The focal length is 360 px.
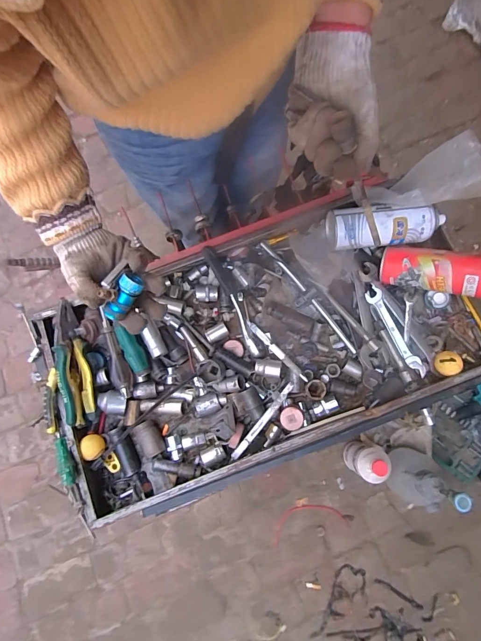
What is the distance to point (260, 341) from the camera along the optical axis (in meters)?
0.613

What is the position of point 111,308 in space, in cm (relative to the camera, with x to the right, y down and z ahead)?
(-15.1, -1.5, 43.0)

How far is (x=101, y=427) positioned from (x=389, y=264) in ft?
1.781

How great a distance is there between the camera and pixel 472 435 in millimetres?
1173

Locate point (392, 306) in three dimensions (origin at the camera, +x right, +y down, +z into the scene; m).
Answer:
(0.254, -0.024, 0.597)

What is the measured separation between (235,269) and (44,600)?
1195mm

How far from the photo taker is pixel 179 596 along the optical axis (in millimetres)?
1137

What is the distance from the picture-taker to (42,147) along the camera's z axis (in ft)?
1.326

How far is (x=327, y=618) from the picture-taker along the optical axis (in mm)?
1126

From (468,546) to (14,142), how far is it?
153.9 centimetres

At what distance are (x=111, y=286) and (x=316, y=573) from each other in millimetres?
1165

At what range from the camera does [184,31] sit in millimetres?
243

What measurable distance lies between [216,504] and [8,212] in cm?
135.3

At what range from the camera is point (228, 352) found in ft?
2.011

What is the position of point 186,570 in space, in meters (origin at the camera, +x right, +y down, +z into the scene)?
(-0.166, 0.775, 1.154)

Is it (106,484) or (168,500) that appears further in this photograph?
(106,484)

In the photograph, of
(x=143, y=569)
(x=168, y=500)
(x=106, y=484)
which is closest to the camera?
(x=168, y=500)

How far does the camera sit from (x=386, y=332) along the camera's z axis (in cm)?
58.2

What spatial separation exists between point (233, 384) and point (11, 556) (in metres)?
1.083

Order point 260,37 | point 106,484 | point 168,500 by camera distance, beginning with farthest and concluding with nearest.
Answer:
point 106,484
point 168,500
point 260,37

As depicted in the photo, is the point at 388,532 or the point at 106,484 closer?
the point at 106,484

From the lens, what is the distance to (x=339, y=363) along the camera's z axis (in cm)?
61.2

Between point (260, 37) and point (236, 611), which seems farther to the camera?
point (236, 611)
